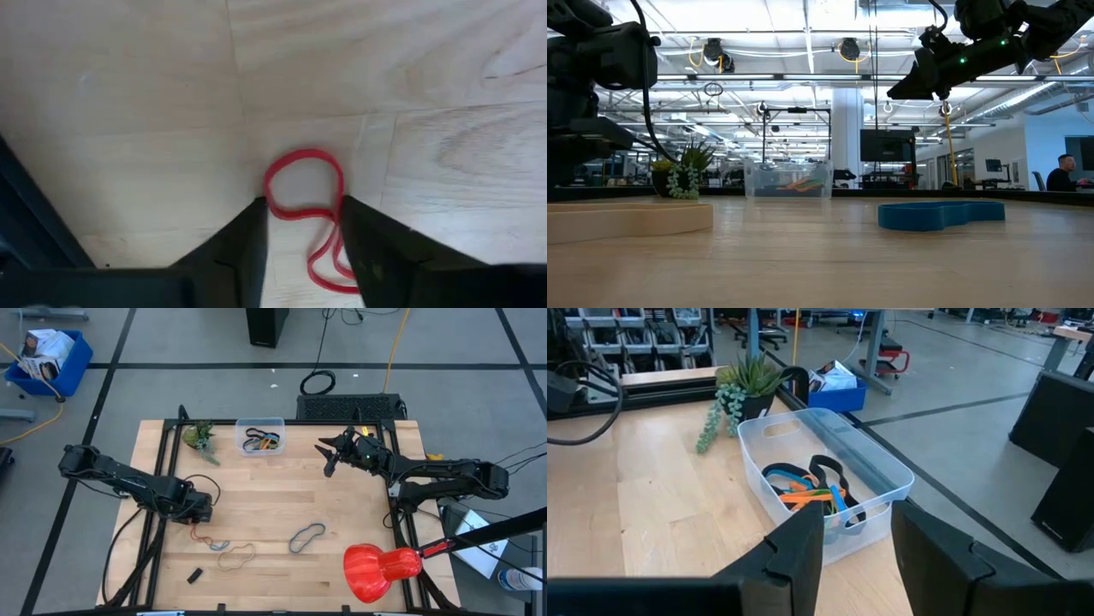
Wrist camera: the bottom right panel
what is distance of point (649, 362) to the camera
(in metres) Leave out the unit.
Answer:
1.990
what is distance of point (663, 474) to the camera
(in metres) Leave out the unit.
Answer:
0.432
what is distance of point (909, 550) to the camera
(in metres) Leave out the unit.
Answer:
0.088
what is distance of point (649, 398) to the camera
(in metres) Leave out the unit.
Answer:
0.577
what is distance of point (760, 552) to the camera
(in metres) Leave out the unit.
Answer:
0.068
what is distance of point (957, 322) to the camera
(in metres) Leave out the unit.
Answer:
5.821
Tell me how far into the scene point (652, 389) sits, measured from the camera. (in metres) Leave out the unit.
Answer:
0.613
